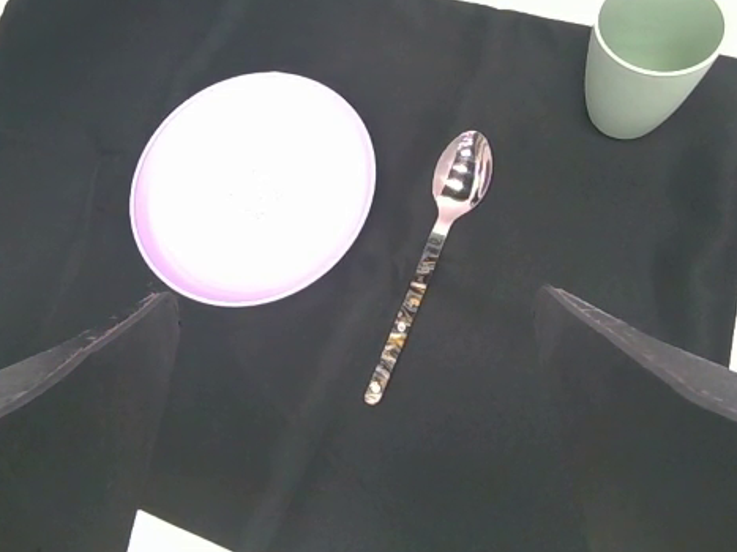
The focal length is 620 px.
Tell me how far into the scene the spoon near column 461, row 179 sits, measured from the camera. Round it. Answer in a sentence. The distance between the lens and the spoon near column 461, row 179 is 45 centimetres.
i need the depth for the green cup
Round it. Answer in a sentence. The distance from the camera to the green cup is 42 centimetres.
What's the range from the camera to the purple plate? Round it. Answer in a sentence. The camera is separated from the purple plate by 50 centimetres.
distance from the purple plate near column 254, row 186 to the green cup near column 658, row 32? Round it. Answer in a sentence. Measured point to point, the purple plate near column 254, row 186 and the green cup near column 658, row 32 are 32 centimetres apart.
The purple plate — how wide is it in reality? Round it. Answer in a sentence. In reality, the purple plate is 20 centimetres wide.
